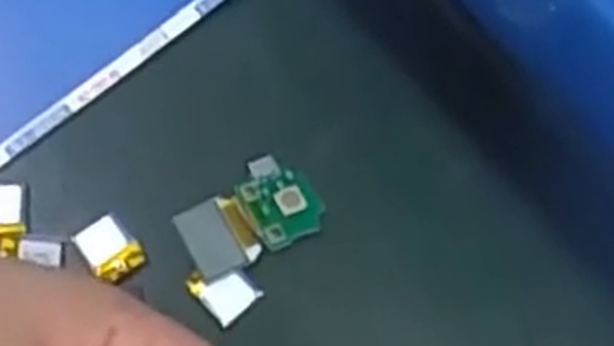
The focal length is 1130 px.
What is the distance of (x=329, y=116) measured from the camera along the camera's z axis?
12.94 inches

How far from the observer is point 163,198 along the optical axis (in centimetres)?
31.4

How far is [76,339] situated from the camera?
0.773ft

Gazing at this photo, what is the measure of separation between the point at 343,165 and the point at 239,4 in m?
0.06

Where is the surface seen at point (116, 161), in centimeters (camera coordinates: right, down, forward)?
(-5.4, -0.3, 31.8)

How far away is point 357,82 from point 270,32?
1.17 inches

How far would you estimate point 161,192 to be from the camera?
1.030ft

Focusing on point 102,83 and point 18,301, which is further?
point 102,83

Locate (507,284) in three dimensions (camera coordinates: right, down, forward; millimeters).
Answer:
(55, 31, 312)

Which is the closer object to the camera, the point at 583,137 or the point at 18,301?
the point at 18,301

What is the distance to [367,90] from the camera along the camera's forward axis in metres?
0.33

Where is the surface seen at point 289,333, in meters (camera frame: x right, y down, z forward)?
(-0.005, 0.043, 0.307)

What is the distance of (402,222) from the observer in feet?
1.05

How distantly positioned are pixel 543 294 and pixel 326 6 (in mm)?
105

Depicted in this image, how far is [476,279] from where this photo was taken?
314mm

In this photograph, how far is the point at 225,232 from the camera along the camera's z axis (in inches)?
12.31

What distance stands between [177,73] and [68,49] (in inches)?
1.26

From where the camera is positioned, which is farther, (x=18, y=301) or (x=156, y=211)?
(x=156, y=211)

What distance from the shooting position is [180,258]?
1.021 feet

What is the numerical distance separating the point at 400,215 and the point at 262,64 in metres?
0.06

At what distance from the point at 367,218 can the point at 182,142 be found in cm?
5.6
